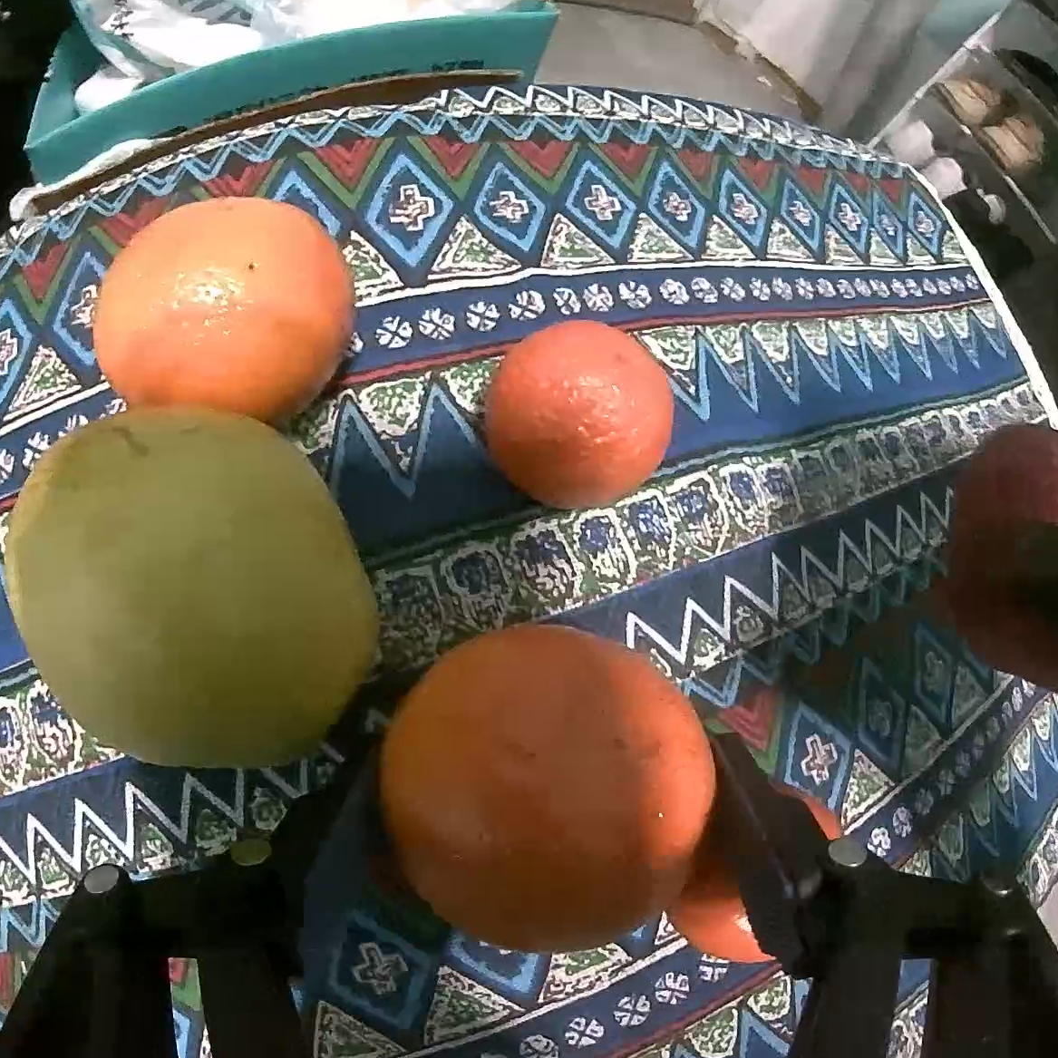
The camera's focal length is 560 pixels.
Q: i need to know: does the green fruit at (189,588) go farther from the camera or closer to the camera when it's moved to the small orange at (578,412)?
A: farther
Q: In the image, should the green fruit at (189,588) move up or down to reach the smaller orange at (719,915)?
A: down
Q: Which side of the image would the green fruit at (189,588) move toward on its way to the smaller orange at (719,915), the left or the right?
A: right
